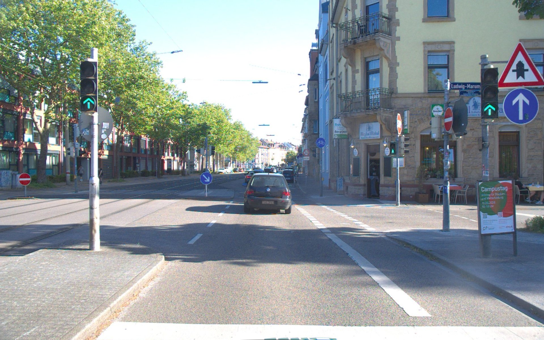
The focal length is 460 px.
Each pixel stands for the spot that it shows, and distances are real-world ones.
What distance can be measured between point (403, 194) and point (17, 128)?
36.8 metres

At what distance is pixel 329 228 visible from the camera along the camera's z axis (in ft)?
40.9

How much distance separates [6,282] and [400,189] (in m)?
19.6

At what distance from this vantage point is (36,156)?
152 feet

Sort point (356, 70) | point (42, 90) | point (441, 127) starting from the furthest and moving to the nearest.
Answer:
point (42, 90), point (356, 70), point (441, 127)

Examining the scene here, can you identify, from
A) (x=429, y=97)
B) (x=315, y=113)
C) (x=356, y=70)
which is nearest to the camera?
(x=429, y=97)

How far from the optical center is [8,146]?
40942 mm

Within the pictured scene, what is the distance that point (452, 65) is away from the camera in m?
22.6

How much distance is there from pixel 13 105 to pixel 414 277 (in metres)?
44.1

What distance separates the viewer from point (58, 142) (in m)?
50.4

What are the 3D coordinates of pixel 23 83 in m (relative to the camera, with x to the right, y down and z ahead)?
(-20.16, -6.37, 36.49)

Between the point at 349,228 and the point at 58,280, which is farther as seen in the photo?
the point at 349,228

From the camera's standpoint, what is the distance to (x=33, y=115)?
45.0 metres

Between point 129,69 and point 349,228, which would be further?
point 129,69

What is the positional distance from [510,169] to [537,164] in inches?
46.3

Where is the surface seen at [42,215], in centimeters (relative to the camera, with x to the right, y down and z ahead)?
(-750, 147, 1464)

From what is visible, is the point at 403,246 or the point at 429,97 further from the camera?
the point at 429,97

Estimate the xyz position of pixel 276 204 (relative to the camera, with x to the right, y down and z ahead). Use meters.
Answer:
(-0.01, 1.20, 15.36)

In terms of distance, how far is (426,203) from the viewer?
70.8 ft

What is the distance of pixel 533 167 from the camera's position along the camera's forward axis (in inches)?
879

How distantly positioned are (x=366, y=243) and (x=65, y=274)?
19.8 ft

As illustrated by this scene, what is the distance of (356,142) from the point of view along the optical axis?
24.5 meters

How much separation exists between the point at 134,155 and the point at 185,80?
14.7m
